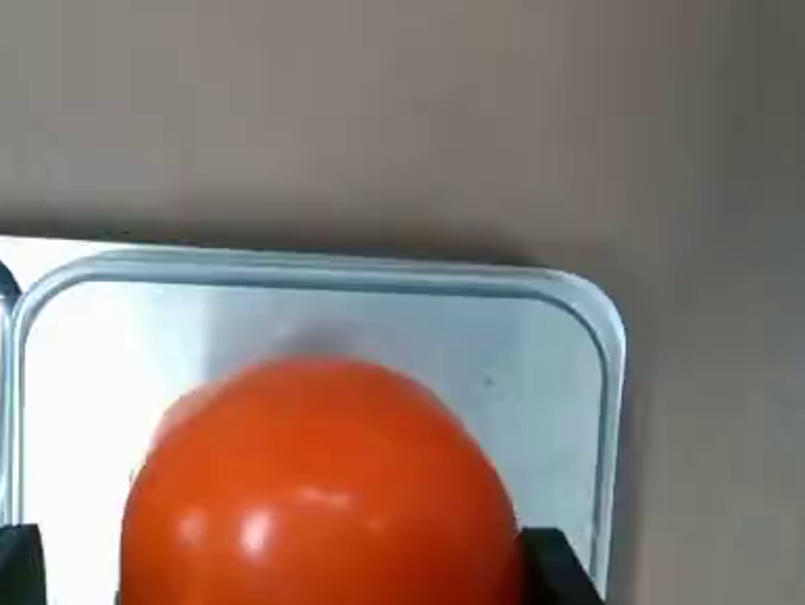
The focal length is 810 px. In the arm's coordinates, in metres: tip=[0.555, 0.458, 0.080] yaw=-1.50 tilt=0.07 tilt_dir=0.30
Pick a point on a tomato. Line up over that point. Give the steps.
Tomato: at (320, 562)
Going straight down, the gripper lands at: (287, 534)
Offset right in the picture ≈ 0.008 m
Offset up in the picture ≈ 0.011 m (as if seen from straight overhead; perspective puts the point's pixel below the landing spot)
Picture right, in the arm's axes = (cos(yaw), sin(yaw)) = (cos(-1.50), sin(-1.50)) = (0.071, -0.997)
Picture up, in the arm's axes = (-sin(yaw), cos(yaw)) = (0.997, 0.071)
Move = offset right × picture right + offset up × picture up = 0.008 × (0.071, -0.997) + 0.011 × (0.997, 0.071) = (0.012, -0.007) m
Goal = tip + move = (0.555, 0.458) + (0.012, -0.007) = (0.567, 0.451) m
Length of the move = √(0.012² + (-0.007)²) = 0.014 m
Already lined up (within 0.02 m)? 0.014 < 0.02, so yes
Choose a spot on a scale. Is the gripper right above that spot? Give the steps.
Scale: at (88, 395)
Going straight down, the gripper lands at: (287, 534)
Offset right in the picture ≈ -0.051 m
Offset up in the picture ≈ 0.019 m
Picture right, in the arm's axes = (cos(yaw), sin(yaw)) = (cos(-1.50), sin(-1.50)) = (0.071, -0.997)
Picture up, in the arm's axes = (-sin(yaw), cos(yaw)) = (0.997, 0.071)
Move = offset right × picture right + offset up × picture up = -0.051 × (0.071, -0.997) + 0.019 × (0.997, 0.071) = (0.015, 0.052) m
Goal = tip + move = (0.555, 0.458) + (0.015, 0.052) = (0.570, 0.510) m
Length of the move = √(0.015² + 0.052²) = 0.054 m
Lined up (within 0.02 m)? 0.054 ≥ 0.02, so no
